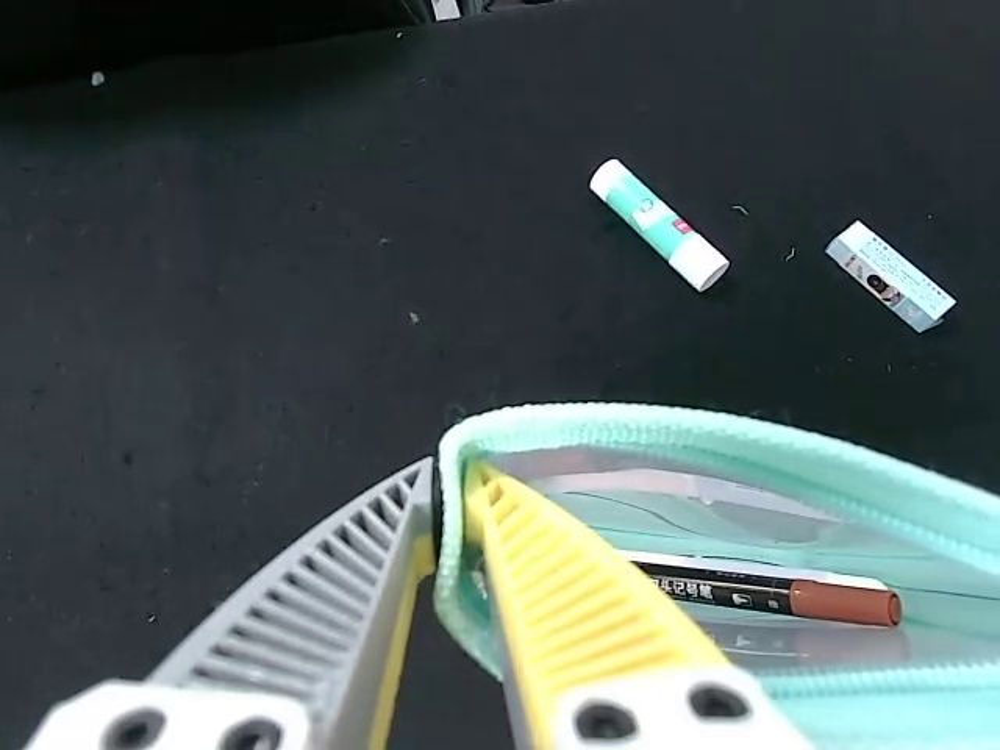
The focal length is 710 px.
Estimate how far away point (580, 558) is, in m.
0.11
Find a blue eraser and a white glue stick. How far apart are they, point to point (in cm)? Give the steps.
Blue eraser: pixel (888, 274), depth ≈ 29.0 cm
White glue stick: pixel (658, 224), depth ≈ 29.6 cm
Offset across the image ≈ 9.4 cm
Depth offset = 29.6 - 29.0 = 0.6 cm
Straight-line distance = √(offset across the image² + depth offset²) = √(9.4² + 0.6²) = 9.4 cm
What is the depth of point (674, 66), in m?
0.32
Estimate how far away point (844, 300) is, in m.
0.29
